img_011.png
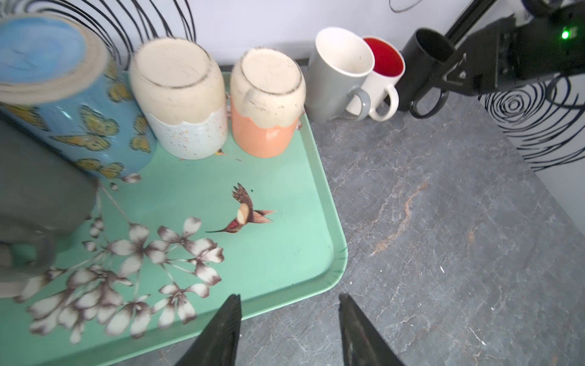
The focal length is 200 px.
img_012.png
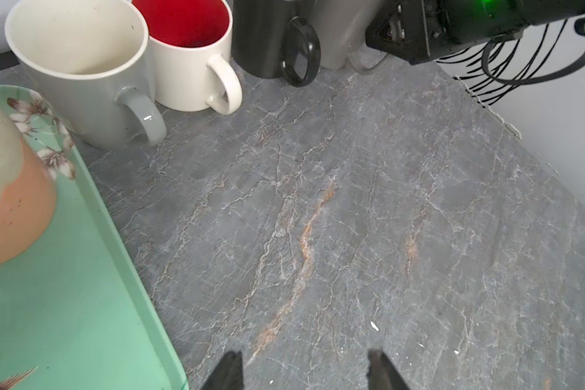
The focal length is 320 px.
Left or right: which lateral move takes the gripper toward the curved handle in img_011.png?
right
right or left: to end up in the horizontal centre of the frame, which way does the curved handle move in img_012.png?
right
